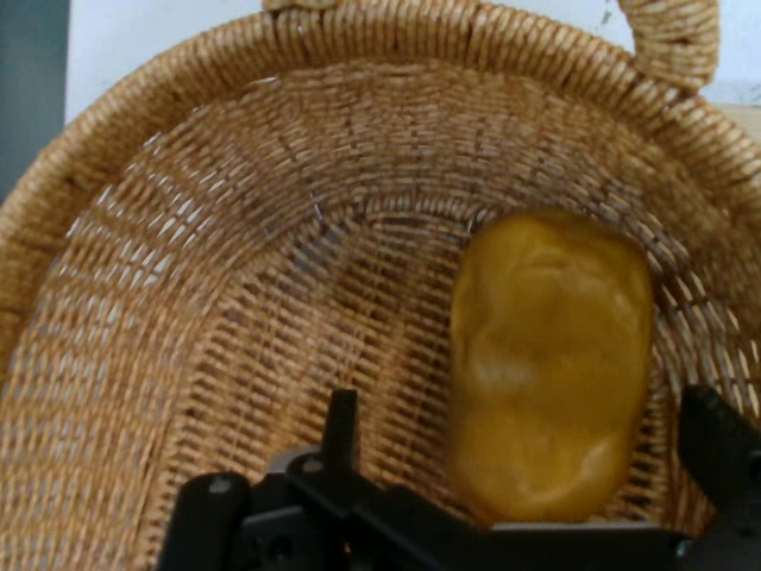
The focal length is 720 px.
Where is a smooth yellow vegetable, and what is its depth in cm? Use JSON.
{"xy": [548, 364], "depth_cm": 18.9}
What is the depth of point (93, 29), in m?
0.32
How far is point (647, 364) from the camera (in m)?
0.19
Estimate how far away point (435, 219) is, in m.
0.24
